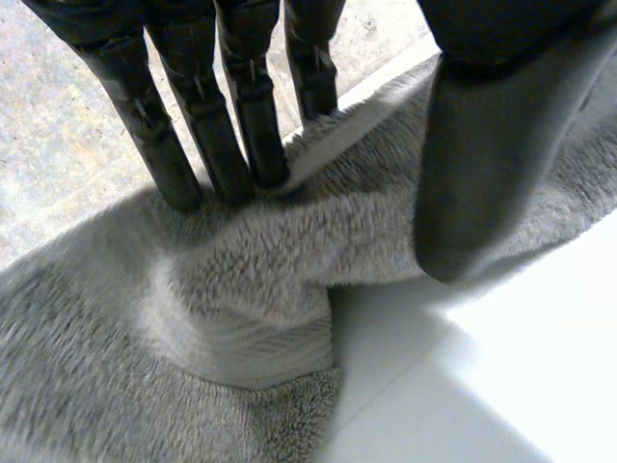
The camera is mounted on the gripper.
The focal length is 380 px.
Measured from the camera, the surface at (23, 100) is 0.511 metres away.
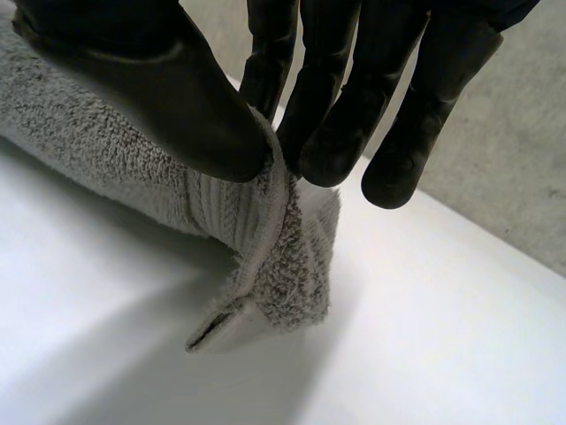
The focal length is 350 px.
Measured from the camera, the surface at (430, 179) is 0.632 metres away.
